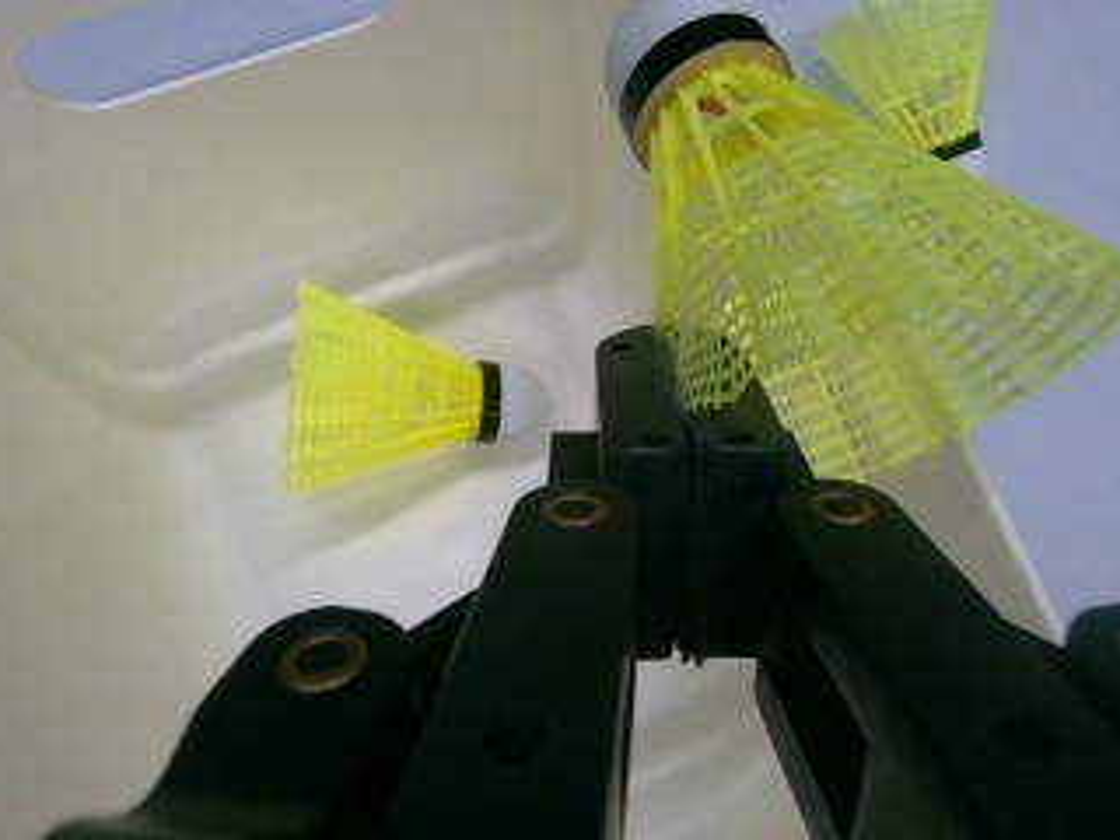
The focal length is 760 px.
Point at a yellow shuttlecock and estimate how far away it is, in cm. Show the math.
Location: (901, 47)
Endpoints: (841, 80), (978, 80)
Apparent span = 978 - 841 = 137 px
Real span ~ 4.8 cm
Depth = focal length * real span / apparent span = 760 * 4.8 / 137 = 26.6 cm
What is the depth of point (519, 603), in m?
0.066
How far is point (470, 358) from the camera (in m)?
0.264
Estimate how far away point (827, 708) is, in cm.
7.4
